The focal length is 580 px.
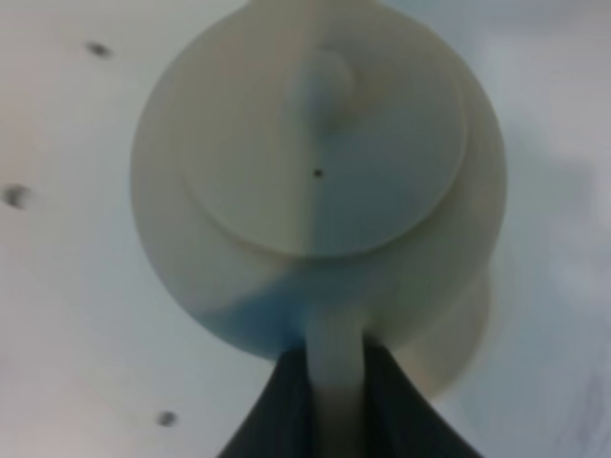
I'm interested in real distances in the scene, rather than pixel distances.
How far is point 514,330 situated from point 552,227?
56 millimetres

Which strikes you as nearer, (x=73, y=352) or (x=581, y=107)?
(x=73, y=352)

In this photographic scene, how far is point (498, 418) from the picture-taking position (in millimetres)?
283

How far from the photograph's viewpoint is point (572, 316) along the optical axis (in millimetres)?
295

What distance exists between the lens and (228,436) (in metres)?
0.26

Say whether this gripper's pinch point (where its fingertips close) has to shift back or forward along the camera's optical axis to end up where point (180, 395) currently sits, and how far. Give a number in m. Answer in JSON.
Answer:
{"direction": "forward", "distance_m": 0.136}

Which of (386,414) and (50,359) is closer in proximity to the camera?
(386,414)

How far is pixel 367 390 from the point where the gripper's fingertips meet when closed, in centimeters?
2.2

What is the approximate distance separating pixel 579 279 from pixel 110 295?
228mm

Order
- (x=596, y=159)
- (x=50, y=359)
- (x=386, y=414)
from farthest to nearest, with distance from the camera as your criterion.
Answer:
(x=596, y=159)
(x=50, y=359)
(x=386, y=414)

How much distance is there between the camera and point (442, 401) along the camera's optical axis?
27.9cm

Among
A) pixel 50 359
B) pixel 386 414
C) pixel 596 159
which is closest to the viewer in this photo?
pixel 386 414

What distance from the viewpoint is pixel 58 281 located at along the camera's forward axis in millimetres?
251

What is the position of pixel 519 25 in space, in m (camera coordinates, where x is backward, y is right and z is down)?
(-0.303, 0.109, -0.106)

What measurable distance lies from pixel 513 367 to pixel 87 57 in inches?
9.71

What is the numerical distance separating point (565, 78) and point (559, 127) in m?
0.03

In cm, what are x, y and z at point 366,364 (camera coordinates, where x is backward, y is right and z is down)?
(-10.5, 1.1, 2.4)

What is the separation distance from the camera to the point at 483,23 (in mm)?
299

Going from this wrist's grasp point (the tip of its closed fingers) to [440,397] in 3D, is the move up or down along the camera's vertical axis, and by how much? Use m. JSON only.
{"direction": "down", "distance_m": 0.050}

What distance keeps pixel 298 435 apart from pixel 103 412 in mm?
189

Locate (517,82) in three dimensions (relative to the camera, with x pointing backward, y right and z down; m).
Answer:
(-0.300, 0.107, -0.076)

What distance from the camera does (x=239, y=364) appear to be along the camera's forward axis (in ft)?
0.86

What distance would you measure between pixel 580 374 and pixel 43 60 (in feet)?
0.96

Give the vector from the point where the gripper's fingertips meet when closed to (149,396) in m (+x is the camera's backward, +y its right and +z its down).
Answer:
(-0.133, -0.071, 0.042)

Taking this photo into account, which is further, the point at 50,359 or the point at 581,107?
the point at 581,107

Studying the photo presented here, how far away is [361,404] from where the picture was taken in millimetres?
101

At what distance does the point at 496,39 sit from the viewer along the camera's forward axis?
0.983ft
